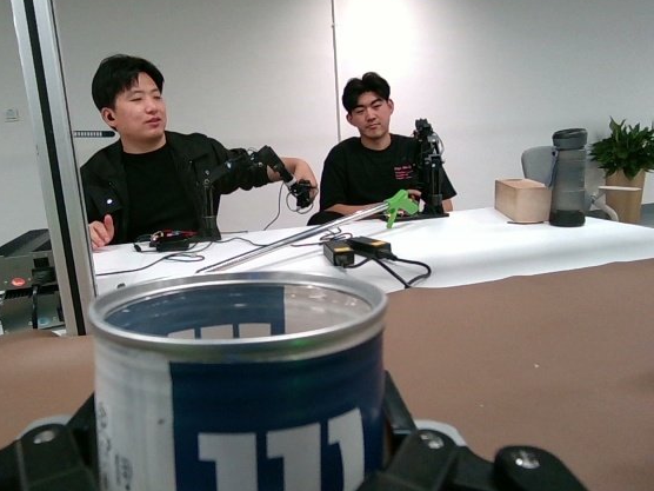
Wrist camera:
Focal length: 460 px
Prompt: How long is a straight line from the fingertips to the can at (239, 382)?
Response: 75 millimeters

